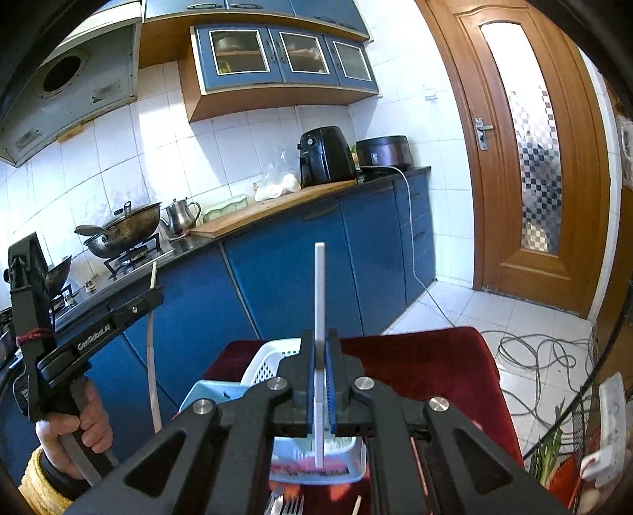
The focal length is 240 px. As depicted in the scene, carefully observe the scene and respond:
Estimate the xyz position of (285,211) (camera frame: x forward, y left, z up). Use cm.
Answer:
(73.6, 9.8, 19.9)

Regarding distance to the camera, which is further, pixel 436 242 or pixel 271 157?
pixel 436 242

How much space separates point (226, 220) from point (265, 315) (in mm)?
342

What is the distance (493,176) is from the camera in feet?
3.15

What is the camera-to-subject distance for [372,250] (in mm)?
1058

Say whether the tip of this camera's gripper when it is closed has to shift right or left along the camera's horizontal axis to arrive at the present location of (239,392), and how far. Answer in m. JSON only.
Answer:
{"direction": "left", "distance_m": 0.091}

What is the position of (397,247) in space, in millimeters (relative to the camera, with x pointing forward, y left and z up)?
(1178, -403, 138)

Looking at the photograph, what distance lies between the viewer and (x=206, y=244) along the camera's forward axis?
59.7 centimetres

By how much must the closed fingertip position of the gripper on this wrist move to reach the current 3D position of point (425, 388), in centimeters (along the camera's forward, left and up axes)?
(18.9, -16.5, -13.7)

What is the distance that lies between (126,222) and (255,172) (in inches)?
29.77

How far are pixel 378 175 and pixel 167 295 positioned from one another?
100.3cm

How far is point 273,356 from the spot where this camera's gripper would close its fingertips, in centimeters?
28.7

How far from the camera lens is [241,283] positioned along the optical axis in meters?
0.71

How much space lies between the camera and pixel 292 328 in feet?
2.83

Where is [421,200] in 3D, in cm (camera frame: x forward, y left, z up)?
(126.2, -60.1, 42.9)

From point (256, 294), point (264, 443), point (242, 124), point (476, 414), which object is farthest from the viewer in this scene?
point (242, 124)

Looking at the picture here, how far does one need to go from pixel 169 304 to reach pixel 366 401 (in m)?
0.66

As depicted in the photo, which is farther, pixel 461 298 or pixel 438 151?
pixel 461 298

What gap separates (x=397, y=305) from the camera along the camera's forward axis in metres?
1.29

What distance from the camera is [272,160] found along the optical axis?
1.20 m

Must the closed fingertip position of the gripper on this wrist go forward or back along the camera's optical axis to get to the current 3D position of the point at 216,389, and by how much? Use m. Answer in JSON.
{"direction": "forward", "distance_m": 0.126}

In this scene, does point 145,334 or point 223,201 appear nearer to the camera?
point 145,334

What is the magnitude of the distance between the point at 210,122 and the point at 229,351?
107.1 centimetres

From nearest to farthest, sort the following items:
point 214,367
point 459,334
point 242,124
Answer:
point 459,334 → point 214,367 → point 242,124

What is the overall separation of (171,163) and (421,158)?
53.79 inches

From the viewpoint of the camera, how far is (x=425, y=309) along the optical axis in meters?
1.34

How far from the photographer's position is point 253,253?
0.71 metres
